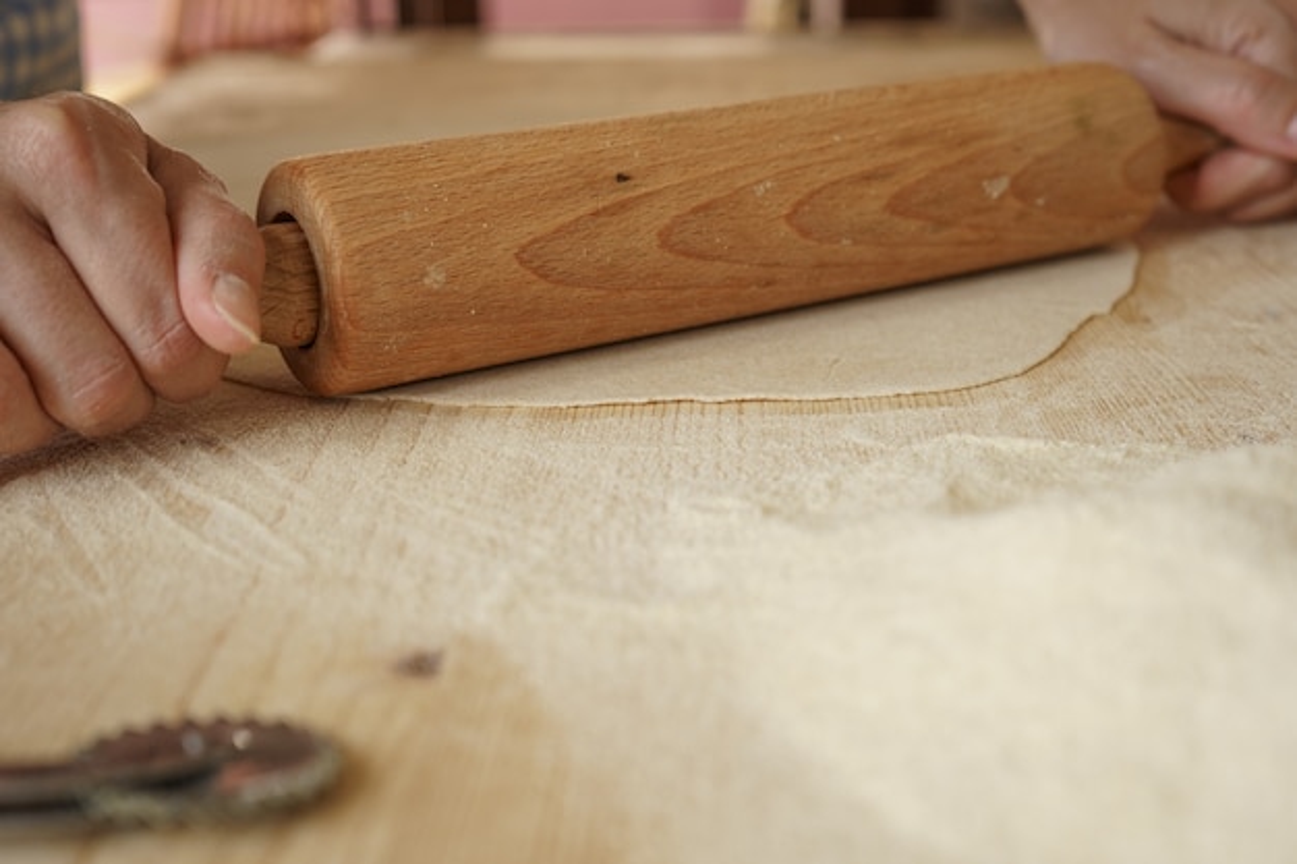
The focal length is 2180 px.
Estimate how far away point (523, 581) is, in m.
0.46
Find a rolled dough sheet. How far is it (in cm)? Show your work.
Pixel: (806, 344)
Edge pixels: (228, 376), (1123, 295)
Span in pixels = √((1123 - 228)² + (376 - 295)²) = 899 px
True span ≈ 24.5 cm
Depth = focal length · true span / span in pixels = 2180 · 24.5 / 899 = 59.4 cm
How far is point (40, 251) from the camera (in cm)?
48.8
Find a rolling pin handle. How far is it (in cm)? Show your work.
Pixel: (289, 286)
Edge pixels: (284, 222), (291, 347)
Span in pixels = √((291 - 284)² + (347 - 222)²) = 125 px
True span ≈ 3.1 cm
Depth = focal length · true span / span in pixels = 2180 · 3.1 / 125 = 54.1 cm
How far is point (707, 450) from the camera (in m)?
0.52
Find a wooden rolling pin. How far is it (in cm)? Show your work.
Pixel: (690, 216)
Edge pixels: (268, 282), (1213, 141)
Span in pixels = √((1213 - 268)² + (282 - 141)²) = 955 px
True span ≈ 25.8 cm
Depth = focal length · true span / span in pixels = 2180 · 25.8 / 955 = 58.9 cm
